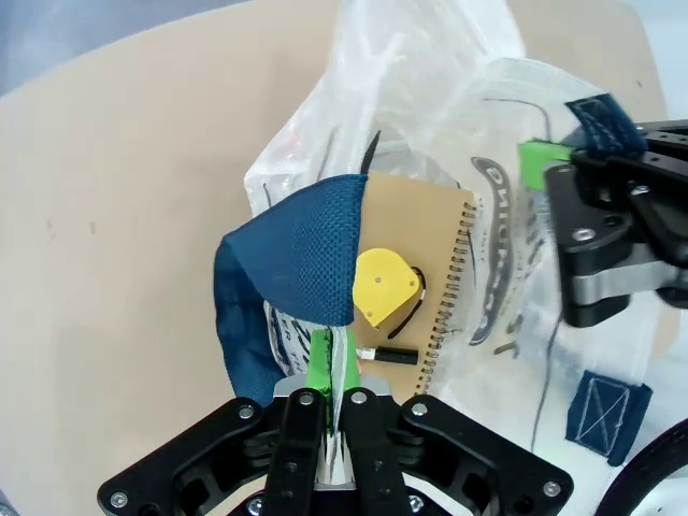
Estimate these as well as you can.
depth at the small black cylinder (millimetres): 237
